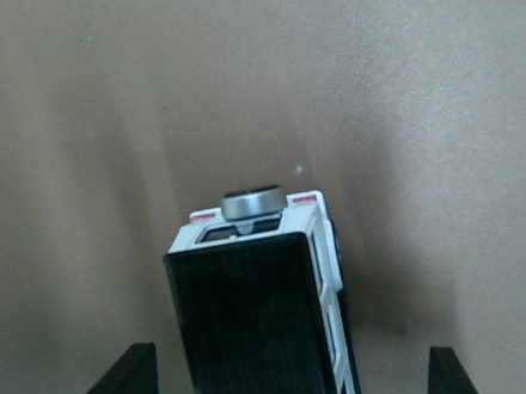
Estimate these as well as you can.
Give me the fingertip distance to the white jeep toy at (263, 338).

Roughly 4 cm.

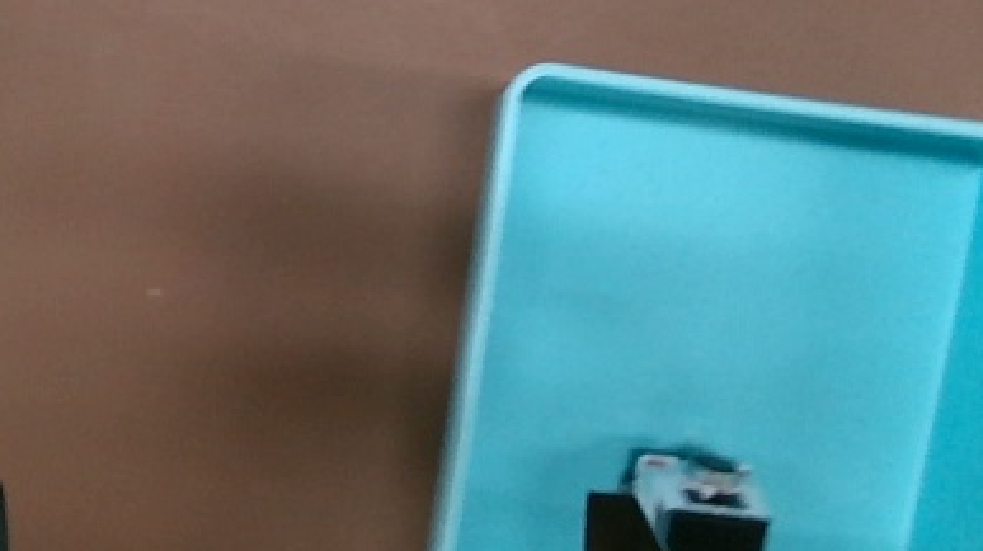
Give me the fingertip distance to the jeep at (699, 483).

Roughly 31 cm.

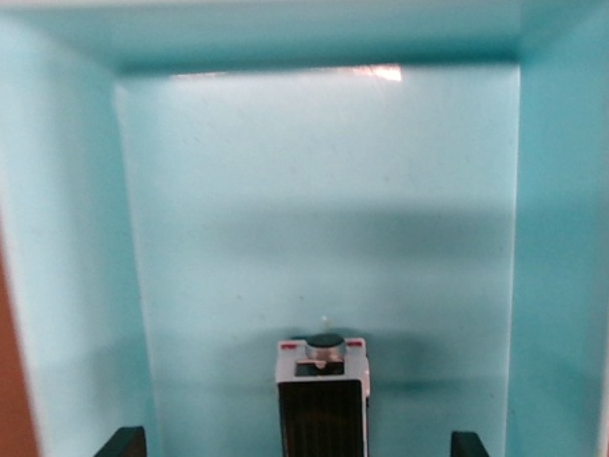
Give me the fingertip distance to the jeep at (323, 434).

Roughly 10 cm.

